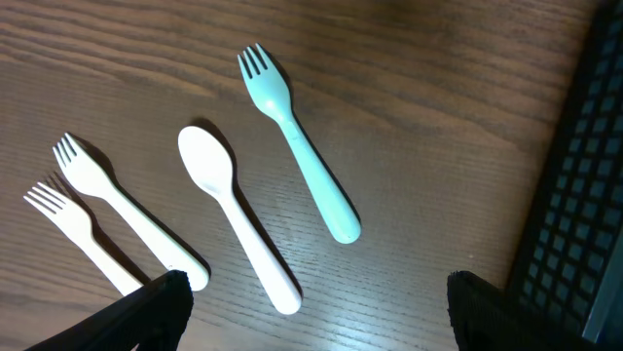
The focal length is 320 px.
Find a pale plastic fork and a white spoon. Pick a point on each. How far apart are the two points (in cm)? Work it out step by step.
Pale plastic fork: at (265, 82), depth ≈ 22.2 cm
White spoon: at (204, 154), depth ≈ 23.1 cm
Difference in the image plane ≈ 6.8 cm
Depth difference = 23.1 - 22.2 = 0.9 cm
Distance = √(difference in the image plane² + depth difference²) = √(6.8² + 0.9²) = 6.9 cm
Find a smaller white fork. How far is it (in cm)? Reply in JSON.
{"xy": [59, 209], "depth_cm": 24.8}
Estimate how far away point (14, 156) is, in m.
0.248
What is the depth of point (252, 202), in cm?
24.1
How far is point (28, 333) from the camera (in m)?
0.266
